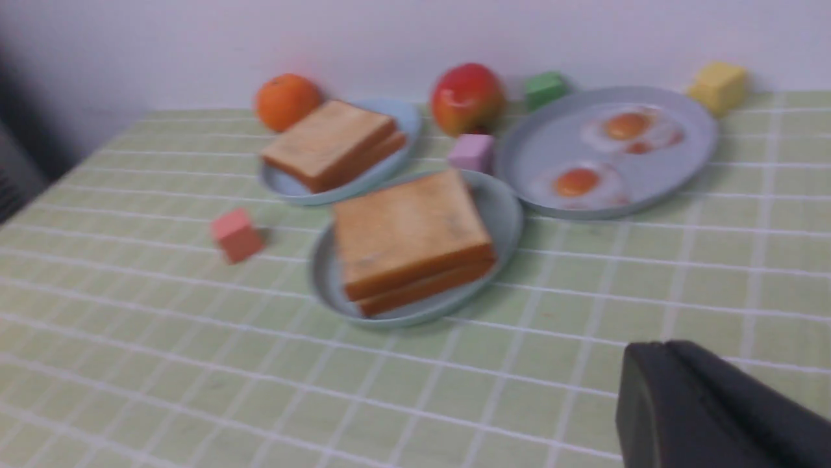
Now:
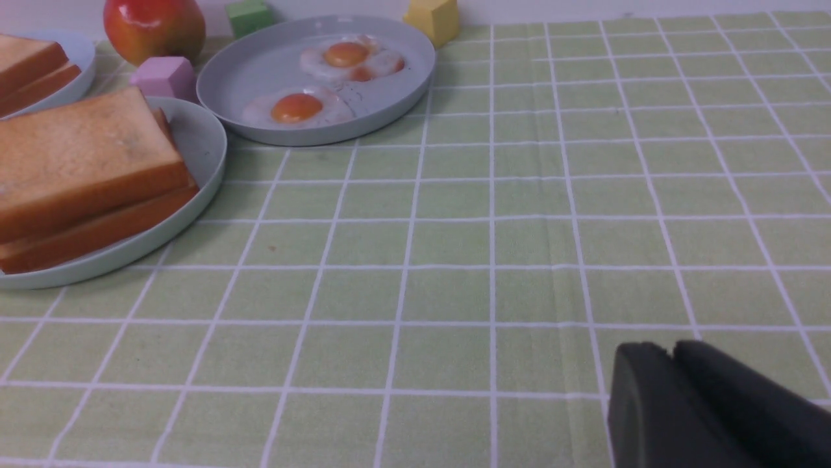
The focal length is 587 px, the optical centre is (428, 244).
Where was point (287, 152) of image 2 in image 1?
[565, 224]
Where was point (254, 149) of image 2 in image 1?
[538, 219]
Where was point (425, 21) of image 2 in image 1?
[707, 96]
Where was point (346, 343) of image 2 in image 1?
[606, 414]
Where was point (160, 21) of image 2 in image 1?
[472, 102]
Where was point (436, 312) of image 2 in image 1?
hidden
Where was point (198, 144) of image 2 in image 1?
[494, 213]
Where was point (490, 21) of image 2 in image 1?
[777, 88]
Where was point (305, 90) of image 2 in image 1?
[585, 164]
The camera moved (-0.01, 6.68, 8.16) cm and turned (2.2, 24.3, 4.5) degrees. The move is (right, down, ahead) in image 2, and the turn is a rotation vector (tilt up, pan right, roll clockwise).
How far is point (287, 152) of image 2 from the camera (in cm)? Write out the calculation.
Match in image 1: (565, 224)
Lens distortion: small
Without the rotation = (565, 224) rotated by (-2.2, -24.3, -4.5) degrees = (311, 246)
Disparity in y = 246 - 152 = 94 px
Pixels from centre = 246 - 244 = 2 px
Depth = (focal length * move down - pixels from centre * move ahead) / disparity = (587 * 6.68 - 2 * 8.16) / 94 = (3921.16 - 16.32) / 94 = 3904.84 / 94 = 41.5 cm
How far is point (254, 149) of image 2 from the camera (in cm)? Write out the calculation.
Match in image 1: (538, 219)
Lens distortion: small
Without the rotation = (538, 219) rotated by (-2.2, -24.3, -4.5) degrees = (284, 243)
Disparity in y = 243 - 149 = 94 px
Pixels from centre = 243 - 244 = -1 px
Depth = (focal length * move down - pixels from centre * move ahead) / disparity = (587 * 6.68 - (-1) * 8.16) / 94 = (3921.16 - (-8.16)) / 94 = 3929.32 / 94 = 41.8 cm
